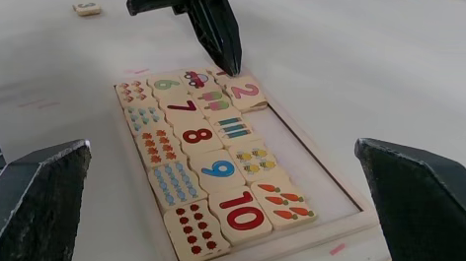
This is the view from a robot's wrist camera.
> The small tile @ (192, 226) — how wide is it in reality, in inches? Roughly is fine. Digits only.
1
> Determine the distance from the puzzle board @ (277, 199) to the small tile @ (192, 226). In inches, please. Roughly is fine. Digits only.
2
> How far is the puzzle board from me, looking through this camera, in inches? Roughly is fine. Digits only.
9
